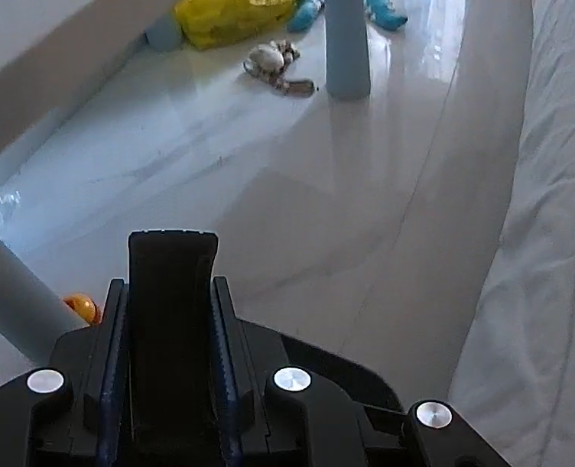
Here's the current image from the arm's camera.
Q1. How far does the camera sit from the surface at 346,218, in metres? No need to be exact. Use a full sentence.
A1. Seen from the camera, the surface at 346,218 lies at a depth of 0.69 m.

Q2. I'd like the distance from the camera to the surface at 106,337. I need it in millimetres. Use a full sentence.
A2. In this image, the depth of the surface at 106,337 is roughly 93 mm.

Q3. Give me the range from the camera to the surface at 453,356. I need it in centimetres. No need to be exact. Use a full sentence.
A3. In camera coordinates, the surface at 453,356 has a depth of 56 cm.

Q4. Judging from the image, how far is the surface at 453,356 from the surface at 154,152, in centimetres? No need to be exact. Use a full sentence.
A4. Taking depth into account, the surface at 453,356 and the surface at 154,152 are 59 cm apart.

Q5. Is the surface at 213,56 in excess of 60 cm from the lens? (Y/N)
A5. Y

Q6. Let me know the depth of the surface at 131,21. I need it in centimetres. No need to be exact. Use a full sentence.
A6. The surface at 131,21 appears at a camera distance of 29 cm.

